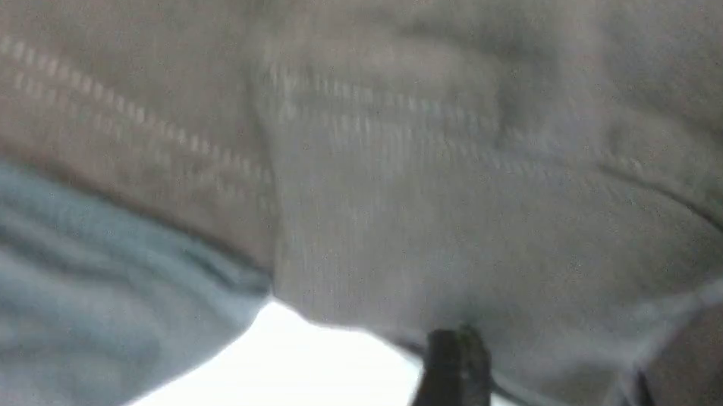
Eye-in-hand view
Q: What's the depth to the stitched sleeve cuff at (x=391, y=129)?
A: 0.14m
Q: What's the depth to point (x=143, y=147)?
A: 0.15m
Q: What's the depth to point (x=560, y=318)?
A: 0.15m
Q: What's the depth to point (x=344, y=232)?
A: 0.15m
